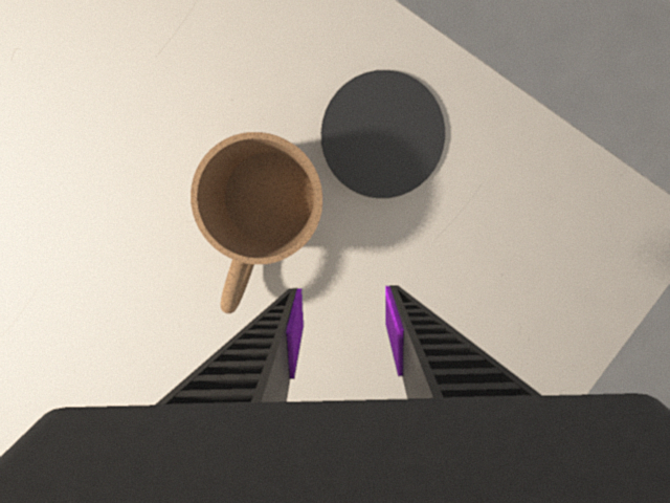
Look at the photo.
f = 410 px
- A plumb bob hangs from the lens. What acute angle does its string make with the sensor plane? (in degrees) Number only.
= 82
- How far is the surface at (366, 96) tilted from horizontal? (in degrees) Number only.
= 0
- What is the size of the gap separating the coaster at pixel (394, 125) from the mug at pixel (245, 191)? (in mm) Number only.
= 12
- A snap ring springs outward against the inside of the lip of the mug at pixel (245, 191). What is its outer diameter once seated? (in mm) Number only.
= 67
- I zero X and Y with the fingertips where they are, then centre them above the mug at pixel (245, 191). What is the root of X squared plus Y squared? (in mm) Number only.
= 57
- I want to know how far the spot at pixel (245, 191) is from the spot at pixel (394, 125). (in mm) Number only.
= 114
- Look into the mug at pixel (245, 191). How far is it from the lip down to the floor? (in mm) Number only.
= 57
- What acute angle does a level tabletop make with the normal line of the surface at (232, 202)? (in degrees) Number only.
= 90
